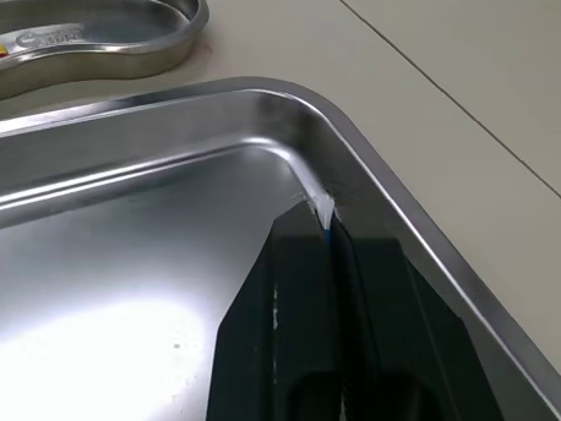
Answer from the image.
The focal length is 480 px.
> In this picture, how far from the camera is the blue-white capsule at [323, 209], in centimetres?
8.9 cm
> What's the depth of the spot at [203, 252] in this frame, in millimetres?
197 mm
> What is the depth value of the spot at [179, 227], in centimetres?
20.3 cm
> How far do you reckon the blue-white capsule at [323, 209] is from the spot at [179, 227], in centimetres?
12.5 cm
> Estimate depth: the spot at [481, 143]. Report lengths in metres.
0.267 m
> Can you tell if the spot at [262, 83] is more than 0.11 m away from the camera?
yes
